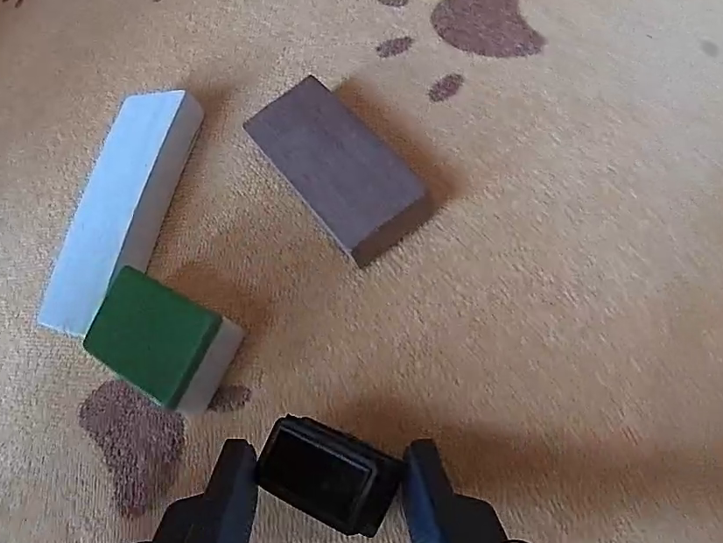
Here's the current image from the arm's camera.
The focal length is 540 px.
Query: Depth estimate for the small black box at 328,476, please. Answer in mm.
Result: About 110 mm.
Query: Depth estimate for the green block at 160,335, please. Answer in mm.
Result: About 140 mm.
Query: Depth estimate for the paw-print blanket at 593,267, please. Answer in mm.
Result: About 130 mm.
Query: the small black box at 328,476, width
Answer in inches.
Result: Something like 0.8 in.
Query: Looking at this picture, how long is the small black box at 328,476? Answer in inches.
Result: Somewhere around 1.2 in.
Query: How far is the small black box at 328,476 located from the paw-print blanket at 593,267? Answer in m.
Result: Close to 0.086 m.
